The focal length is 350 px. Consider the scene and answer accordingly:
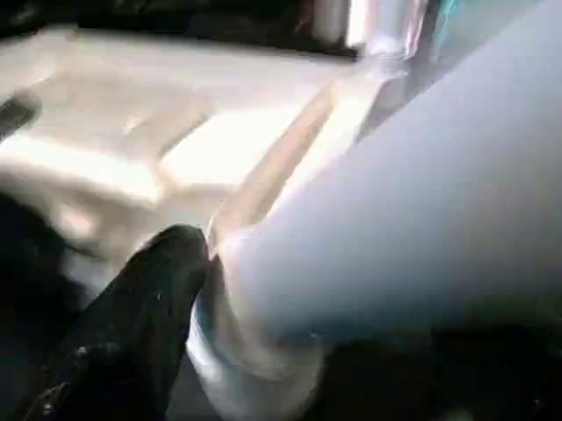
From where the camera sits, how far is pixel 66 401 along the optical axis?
0.172ft

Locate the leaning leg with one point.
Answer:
(394,202)
